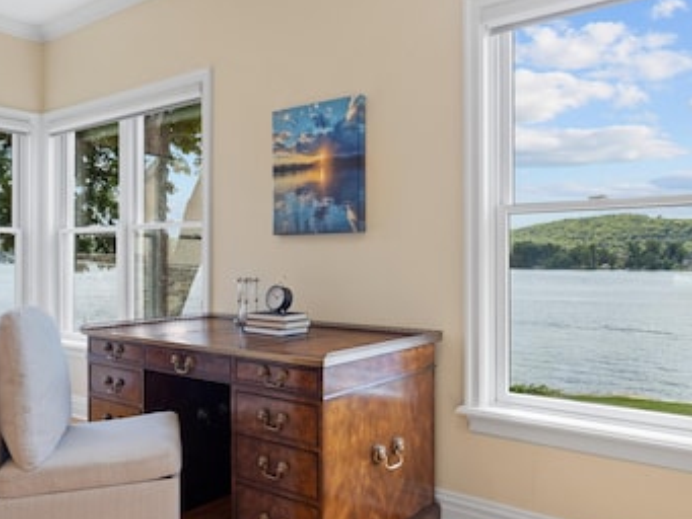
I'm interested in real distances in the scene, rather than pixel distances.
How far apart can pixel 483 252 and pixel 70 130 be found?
3322 millimetres

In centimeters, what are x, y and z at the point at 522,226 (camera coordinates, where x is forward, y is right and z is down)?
(255, 70, -13)

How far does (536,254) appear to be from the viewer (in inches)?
99.4

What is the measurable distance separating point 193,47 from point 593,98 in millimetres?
2235

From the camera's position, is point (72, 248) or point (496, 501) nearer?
point (496, 501)

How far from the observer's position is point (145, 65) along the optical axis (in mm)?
3914

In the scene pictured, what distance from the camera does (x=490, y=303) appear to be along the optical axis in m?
2.54

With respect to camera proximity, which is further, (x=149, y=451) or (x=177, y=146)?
(x=177, y=146)

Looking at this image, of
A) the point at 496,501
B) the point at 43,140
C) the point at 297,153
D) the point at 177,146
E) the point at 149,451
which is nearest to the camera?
the point at 149,451

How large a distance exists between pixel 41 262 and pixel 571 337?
3780mm

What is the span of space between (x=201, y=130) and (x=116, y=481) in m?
2.16

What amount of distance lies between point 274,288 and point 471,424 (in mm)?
1014

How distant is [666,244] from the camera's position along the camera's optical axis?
227 cm

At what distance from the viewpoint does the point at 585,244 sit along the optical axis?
2.43m

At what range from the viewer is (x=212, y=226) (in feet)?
11.5

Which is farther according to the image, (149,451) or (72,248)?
(72,248)

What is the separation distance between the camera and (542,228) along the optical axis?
2.51 meters

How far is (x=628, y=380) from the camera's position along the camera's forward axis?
92.6 inches

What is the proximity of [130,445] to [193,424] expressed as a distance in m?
0.80

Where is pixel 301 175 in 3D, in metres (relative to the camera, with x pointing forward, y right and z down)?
(3.07, -0.22, -0.41)

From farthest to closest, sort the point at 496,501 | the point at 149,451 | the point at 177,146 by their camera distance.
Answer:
the point at 177,146 → the point at 496,501 → the point at 149,451

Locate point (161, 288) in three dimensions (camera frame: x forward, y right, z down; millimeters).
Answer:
(4025, -1173, 187)

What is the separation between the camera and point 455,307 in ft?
8.48
